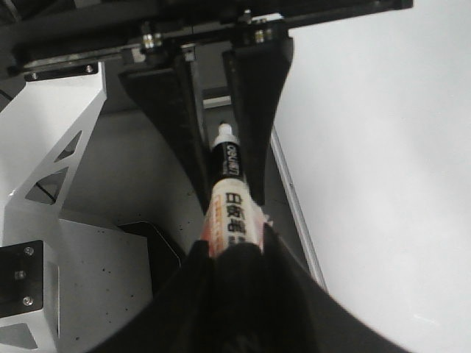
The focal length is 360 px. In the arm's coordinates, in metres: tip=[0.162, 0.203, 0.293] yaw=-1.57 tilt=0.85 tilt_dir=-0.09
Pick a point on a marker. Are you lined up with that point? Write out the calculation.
Marker: at (229, 213)
Spot straight below the gripper: (242, 267)
Error right in the picture ≈ -0.004 m
Error up in the picture ≈ 0.017 m
Picture right, in the arm's axes = (cos(yaw), sin(yaw)) = (cos(-1.57), sin(-1.57)) = (0.001, -1.000)
Picture up, in the arm's axes = (-sin(yaw), cos(yaw)) = (1.000, 0.001)
Move = error right · picture right + error up · picture up = -0.004 · (0.001, -1.000) + 0.017 · (1.000, 0.001) = (0.017, 0.004) m
Target = tip + move = (0.162, 0.203) + (0.017, 0.004) = (0.179, 0.207) m
Distance to move = √(0.017² + 0.004²) = 0.017 m
Lined up (within 0.02 m)? 0.017 < 0.02, so yes
